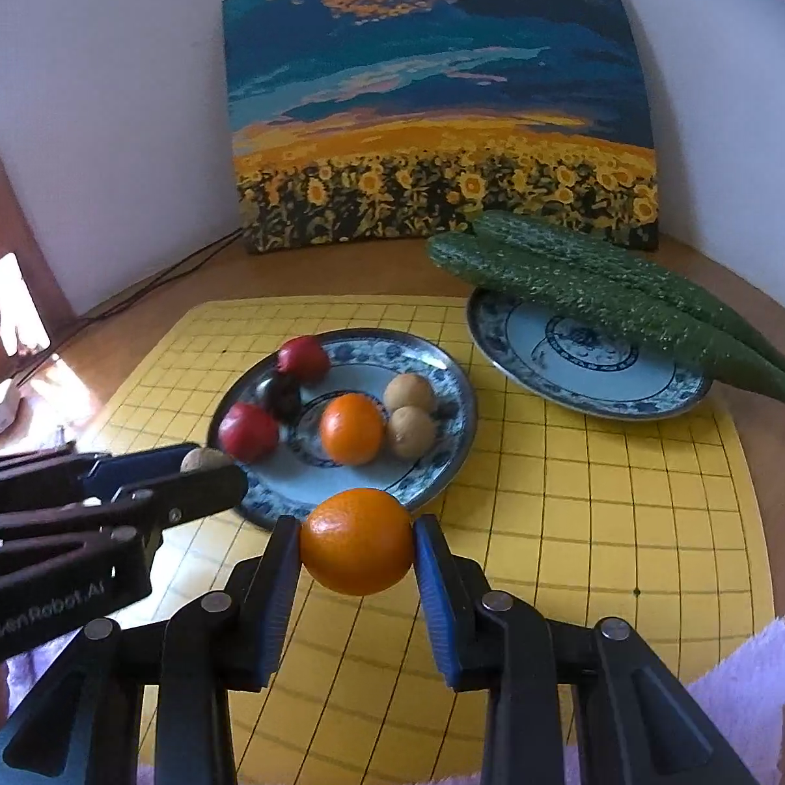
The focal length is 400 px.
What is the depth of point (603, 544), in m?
0.148
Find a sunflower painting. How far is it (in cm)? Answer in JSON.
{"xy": [392, 110], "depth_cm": 33.3}
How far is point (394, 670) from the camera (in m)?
0.133
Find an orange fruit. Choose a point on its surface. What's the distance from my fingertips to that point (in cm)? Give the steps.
Where the fingertips would meet: at (362, 532), depth ≈ 12.9 cm
Orange fruit: at (357, 539), depth ≈ 10.9 cm
Forward = object depth − fingertip depth = 10.9 − 12.9 = -2.0 cm
Right of the fingertips ≈ -0.2 cm
Down from the fingertips ≈ -0.4 cm
Distance = √(forward² + right² + down²) = √((-2.0)² + (-0.2)² + (-0.4)²) = 2.0 cm
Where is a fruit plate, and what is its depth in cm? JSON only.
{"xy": [562, 360], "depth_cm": 22.4}
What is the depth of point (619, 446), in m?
0.180
